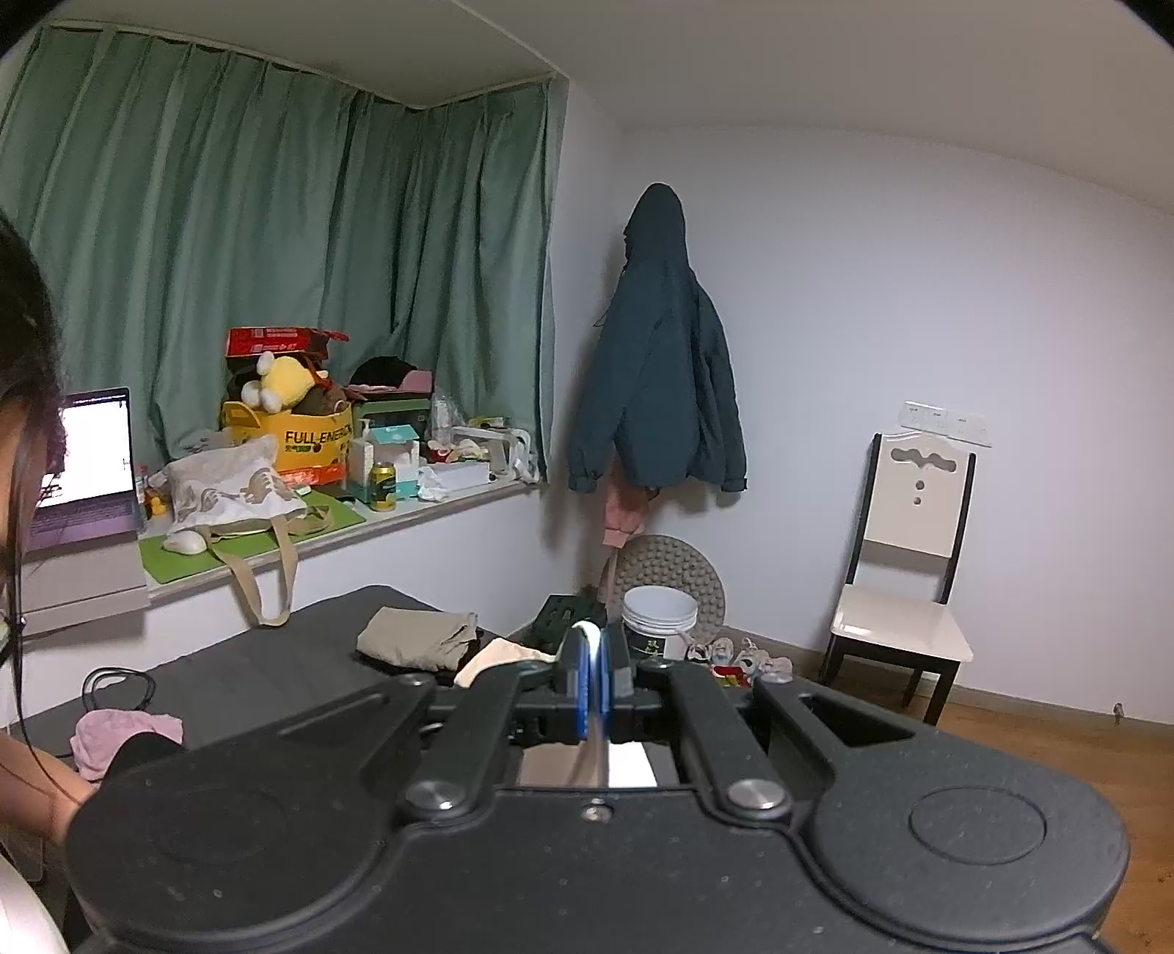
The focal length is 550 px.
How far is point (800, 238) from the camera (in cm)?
157.9
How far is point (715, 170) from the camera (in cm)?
163.9
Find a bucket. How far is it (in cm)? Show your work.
Pixel: (658, 614)
Opposite edges: (622, 621), (694, 623)
Span in the image = √((694 - 622)² + (623 - 621)²) = 72 px
Real span ≈ 23.2 cm
Distance from the camera = focal length · real span / span in the image = 550 · 23.2 / 72 = 177.2 cm
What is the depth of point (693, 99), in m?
1.415
